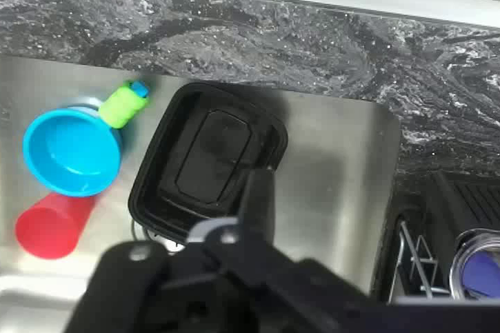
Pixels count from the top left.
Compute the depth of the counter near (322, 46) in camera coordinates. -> 0.49 m
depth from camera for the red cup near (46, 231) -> 0.63 m
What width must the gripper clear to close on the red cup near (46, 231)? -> 0.07 m
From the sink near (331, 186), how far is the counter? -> 0.26 m
